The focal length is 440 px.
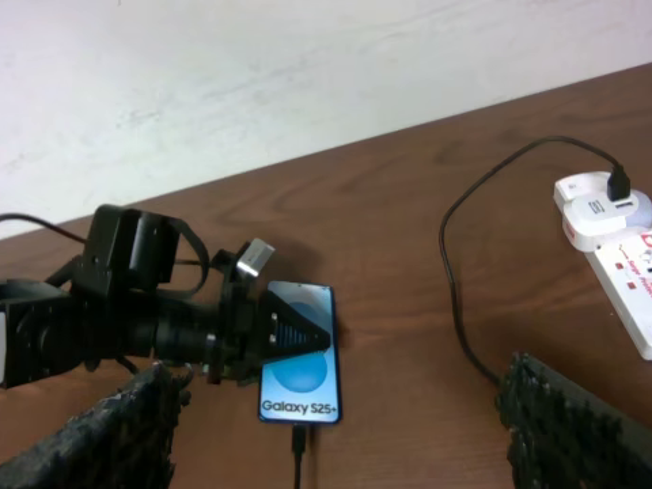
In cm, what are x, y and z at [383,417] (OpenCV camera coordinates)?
(5.2, 15.5, 39.4)

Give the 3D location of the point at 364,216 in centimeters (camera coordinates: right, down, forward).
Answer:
(5.1, -3.6, 57.7)

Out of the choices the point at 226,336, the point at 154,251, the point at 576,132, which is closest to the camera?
the point at 154,251

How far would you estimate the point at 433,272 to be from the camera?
48.1 cm

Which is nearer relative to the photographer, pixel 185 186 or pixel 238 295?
pixel 238 295

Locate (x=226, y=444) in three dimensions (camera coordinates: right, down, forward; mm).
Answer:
(-97, 196, 430)

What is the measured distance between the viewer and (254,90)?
616 millimetres

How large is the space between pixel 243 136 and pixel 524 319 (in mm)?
468

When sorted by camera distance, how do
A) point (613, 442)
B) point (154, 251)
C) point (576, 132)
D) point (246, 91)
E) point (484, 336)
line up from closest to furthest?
point (613, 442) → point (154, 251) → point (484, 336) → point (576, 132) → point (246, 91)

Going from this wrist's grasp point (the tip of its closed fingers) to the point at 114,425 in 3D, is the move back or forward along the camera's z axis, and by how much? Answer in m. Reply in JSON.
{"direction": "back", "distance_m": 0.017}

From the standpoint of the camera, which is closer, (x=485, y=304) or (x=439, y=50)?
(x=485, y=304)

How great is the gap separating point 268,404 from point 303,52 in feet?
1.424

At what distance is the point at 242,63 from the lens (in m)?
0.587

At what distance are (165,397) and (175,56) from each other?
1.921 feet

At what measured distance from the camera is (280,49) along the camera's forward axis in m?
0.574

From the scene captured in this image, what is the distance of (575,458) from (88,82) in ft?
2.318

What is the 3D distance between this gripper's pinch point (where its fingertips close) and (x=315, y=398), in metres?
0.330

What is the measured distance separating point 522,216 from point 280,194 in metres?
0.344

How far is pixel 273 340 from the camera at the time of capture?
0.385 meters

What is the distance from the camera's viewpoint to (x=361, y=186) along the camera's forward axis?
0.619 m

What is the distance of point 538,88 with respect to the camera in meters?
0.606

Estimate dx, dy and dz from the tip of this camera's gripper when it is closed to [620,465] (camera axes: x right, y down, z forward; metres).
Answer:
(0.040, -0.004, -0.035)

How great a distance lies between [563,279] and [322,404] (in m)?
0.259

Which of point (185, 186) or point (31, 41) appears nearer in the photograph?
point (31, 41)

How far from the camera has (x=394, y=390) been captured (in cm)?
40.8

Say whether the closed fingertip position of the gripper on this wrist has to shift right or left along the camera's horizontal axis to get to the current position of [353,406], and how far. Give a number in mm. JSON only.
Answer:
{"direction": "right", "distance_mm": 26}

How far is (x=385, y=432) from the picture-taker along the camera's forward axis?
0.386 meters
